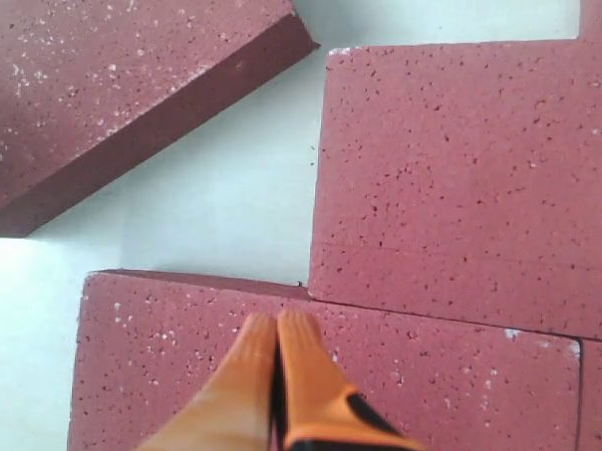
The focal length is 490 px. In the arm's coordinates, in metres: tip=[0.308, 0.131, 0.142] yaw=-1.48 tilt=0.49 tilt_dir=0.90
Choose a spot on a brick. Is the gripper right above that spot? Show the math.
Brick: pixel (161, 79)
Going straight down, the gripper lands at: (360, 285)
Offset right in the picture ≈ -0.105 m
Offset up in the picture ≈ 0.099 m
Picture right, in the arm's axes = (cos(yaw), sin(yaw)) = (cos(-1.48), sin(-1.48)) = (0.091, -0.996)
Picture up, in the arm's axes = (-sin(yaw), cos(yaw)) = (0.996, 0.091)
Move = offset right × picture right + offset up × picture up = -0.105 × (0.091, -0.996) + 0.099 × (0.996, 0.091) = (0.089, 0.114) m
Target = tip + move = (0.308, 0.131) + (0.089, 0.114) = (0.397, 0.245) m
Distance to move = √(0.089² + 0.114²) = 0.145 m
Lined up (within 0.02 m)? 0.145 ≥ 0.02, so no
